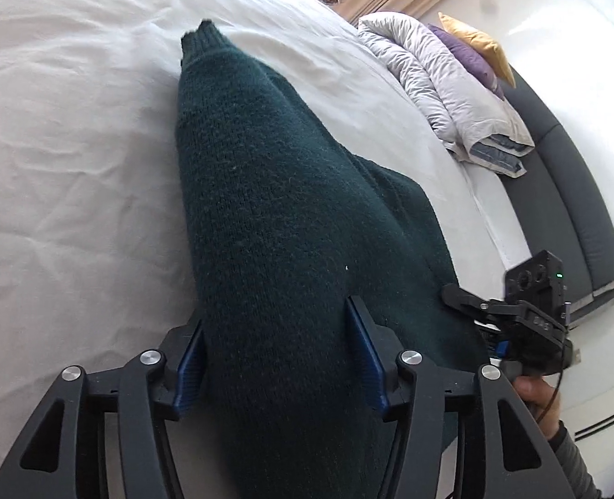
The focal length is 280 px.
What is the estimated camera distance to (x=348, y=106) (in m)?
0.370

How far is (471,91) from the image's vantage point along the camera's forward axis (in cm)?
79.8

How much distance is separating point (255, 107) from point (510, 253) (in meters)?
1.174

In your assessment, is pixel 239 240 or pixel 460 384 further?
pixel 239 240

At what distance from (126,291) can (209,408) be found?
0.196 ft

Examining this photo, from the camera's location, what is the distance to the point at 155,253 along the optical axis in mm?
114

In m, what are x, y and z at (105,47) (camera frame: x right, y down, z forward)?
(-0.144, -0.146, 0.127)

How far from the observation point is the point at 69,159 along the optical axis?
0.314 feet

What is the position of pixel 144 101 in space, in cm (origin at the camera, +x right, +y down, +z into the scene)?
(-10.1, -9.2, 13.9)

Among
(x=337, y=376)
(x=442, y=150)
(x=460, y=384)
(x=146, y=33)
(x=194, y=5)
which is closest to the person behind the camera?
(x=460, y=384)

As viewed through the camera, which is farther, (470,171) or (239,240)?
(470,171)

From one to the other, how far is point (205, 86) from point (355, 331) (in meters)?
0.143

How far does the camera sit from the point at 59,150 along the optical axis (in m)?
0.092

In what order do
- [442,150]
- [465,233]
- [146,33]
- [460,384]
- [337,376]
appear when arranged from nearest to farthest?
1. [460,384]
2. [337,376]
3. [146,33]
4. [465,233]
5. [442,150]

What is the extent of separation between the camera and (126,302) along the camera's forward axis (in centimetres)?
9.7

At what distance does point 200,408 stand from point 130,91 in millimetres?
182

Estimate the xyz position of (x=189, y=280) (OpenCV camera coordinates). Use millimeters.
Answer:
(-53, 15, 121)

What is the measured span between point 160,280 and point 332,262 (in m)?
0.075

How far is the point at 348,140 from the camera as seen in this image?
313 millimetres

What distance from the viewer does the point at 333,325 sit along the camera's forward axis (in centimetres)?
10.8

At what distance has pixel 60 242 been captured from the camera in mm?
83

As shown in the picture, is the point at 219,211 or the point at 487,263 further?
the point at 487,263
